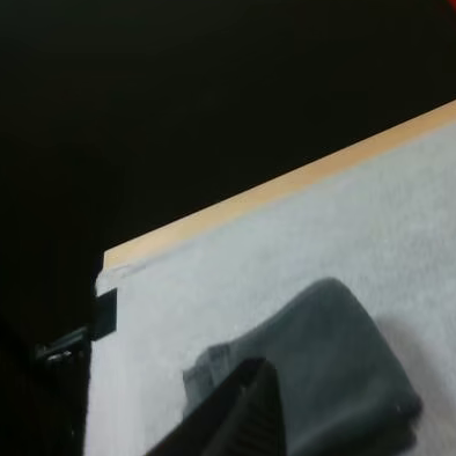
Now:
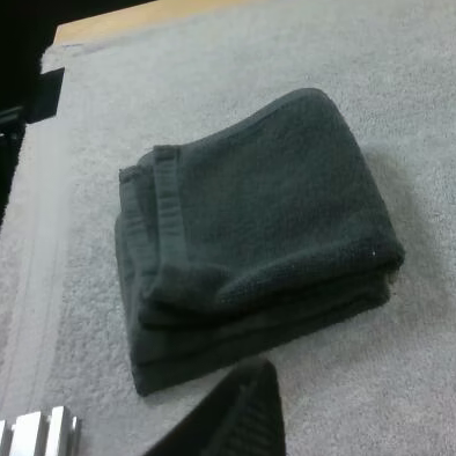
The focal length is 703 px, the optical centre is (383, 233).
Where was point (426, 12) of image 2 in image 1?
[409, 193]
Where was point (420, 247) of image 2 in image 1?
[436, 394]
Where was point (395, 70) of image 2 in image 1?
[391, 245]
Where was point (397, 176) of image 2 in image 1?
[407, 336]
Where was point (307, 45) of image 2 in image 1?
[316, 236]
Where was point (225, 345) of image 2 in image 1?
out of view
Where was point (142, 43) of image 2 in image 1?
[180, 256]
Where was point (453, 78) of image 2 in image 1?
[439, 245]
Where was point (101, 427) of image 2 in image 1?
out of view
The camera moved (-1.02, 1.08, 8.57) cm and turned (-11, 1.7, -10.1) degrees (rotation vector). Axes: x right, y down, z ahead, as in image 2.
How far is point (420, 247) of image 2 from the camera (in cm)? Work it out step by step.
In image 1: (436, 394)
Lens distortion: small
With the camera's turn undone = (436, 394) rotated by (11, -1.7, 10.1) degrees = (397, 262)
Disparity in x = 397 - 420 = -23 px
Pixels from centre = 397 - 383 = 14 px
Depth = (focal length × move right - pixels from centre × move ahead) / disparity = (703 × (-1.02) - 14 × 8.57) / (-23) = (-717.06 - 119.98) / (-23) = -837.04 / (-23) = 36.4 cm
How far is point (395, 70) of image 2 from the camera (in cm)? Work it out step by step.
In image 1: (391, 245)
Lens distortion: small
With the camera's turn undone = (391, 245) rotated by (11, -1.7, 10.1) degrees = (380, 109)
Disparity in y = 109 - 70 = 39 px
Pixels from centre = 109 - 233 = -124 px
Depth = (focal length × move down - pixels from centre × move ahead) / disparity = (703 × 1.08 - (-124) × 8.57) / 39 = (759.24 - (-1062.68)) / 39 = 1821.92 / 39 = 46.7 cm
